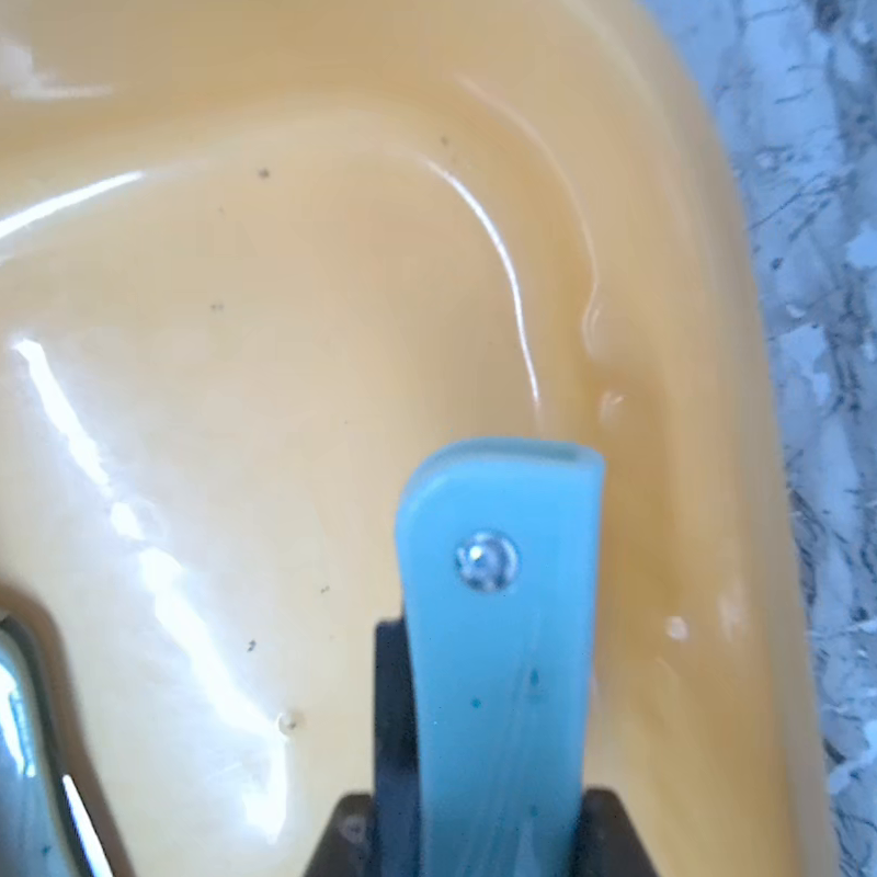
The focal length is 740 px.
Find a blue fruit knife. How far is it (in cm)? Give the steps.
Pixel: (499, 634)
Endpoints: (418, 757), (582, 767)
Size in pixels = √((582 - 418)² + (767 - 757)²) = 164 px
Real size ≈ 1.7 cm
Depth = focal length × real size / size in pixels = 740 × 1.7 / 164 = 7.7 cm
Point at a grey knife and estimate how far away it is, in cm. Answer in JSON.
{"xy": [33, 847], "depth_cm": 14.6}
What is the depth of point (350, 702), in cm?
15.8
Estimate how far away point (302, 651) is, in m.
0.155
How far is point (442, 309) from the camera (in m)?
0.146
